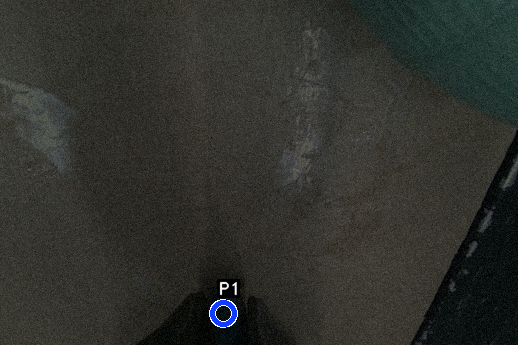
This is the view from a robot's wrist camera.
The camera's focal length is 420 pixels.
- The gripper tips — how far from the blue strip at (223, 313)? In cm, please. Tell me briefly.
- 0.5 cm away.
